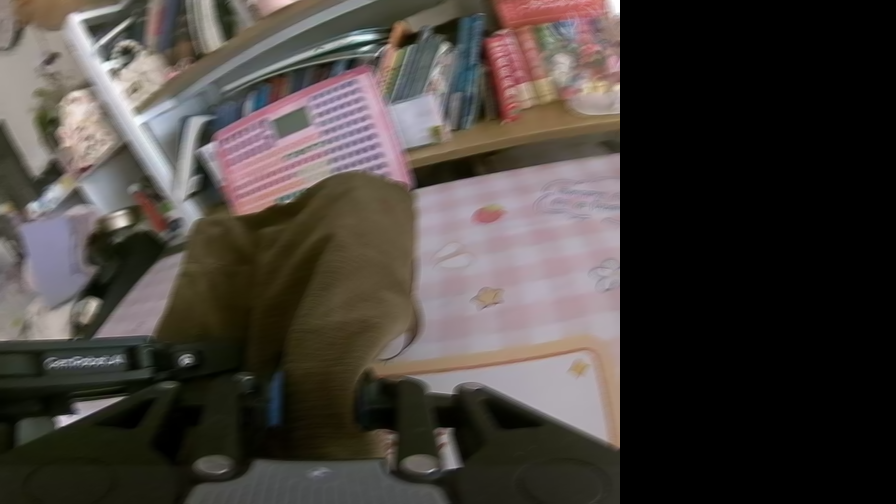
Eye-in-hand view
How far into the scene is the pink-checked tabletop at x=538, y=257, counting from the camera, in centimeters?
28.7 cm.
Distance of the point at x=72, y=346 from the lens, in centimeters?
10.1 cm.
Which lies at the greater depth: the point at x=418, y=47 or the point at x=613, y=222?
The point at x=418, y=47.
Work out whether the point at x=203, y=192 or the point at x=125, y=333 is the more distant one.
The point at x=203, y=192.
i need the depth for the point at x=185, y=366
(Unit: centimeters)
13.7 cm.
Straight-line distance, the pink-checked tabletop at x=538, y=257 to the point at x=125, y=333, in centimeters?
65.4 cm.
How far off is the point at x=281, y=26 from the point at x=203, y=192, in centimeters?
39.7 cm.
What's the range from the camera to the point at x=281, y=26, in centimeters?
48.6 cm.
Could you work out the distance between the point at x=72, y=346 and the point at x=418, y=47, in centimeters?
56.1 cm.
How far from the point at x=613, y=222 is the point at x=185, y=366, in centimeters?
40.2 cm.
